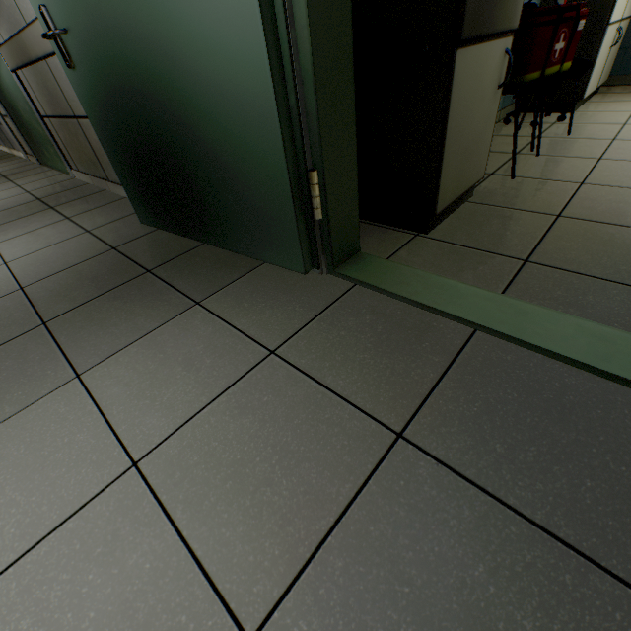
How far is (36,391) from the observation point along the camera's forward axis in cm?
110

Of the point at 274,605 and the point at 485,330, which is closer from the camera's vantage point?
the point at 274,605

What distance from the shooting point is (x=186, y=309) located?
4.49 feet

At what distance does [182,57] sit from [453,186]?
1.25 m

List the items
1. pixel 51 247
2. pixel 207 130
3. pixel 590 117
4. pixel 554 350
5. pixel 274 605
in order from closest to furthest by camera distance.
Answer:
1. pixel 274 605
2. pixel 554 350
3. pixel 207 130
4. pixel 51 247
5. pixel 590 117

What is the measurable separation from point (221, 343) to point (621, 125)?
3604 millimetres

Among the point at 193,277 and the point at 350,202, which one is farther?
the point at 193,277

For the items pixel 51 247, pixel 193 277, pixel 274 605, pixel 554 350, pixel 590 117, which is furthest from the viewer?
pixel 590 117

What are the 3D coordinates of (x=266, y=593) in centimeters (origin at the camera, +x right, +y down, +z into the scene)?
(-9, 54, 61)

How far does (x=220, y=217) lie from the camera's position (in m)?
1.54

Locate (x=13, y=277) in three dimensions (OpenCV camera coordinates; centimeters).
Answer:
(-175, -22, 182)

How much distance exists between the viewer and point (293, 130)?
3.54 feet

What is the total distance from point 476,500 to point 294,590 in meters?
0.42

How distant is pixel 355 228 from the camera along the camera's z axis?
1.41m

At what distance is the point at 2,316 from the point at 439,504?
1986 mm

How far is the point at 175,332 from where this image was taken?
125 cm

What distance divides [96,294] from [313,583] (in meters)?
1.57

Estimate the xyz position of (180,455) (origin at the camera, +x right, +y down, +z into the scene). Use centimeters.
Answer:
(-36, 38, 85)

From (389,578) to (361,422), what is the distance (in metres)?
0.33

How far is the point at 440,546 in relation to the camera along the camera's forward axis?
631mm

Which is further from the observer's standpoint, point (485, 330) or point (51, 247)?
point (51, 247)

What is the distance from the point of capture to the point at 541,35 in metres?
1.62

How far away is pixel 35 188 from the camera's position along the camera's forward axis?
347 cm
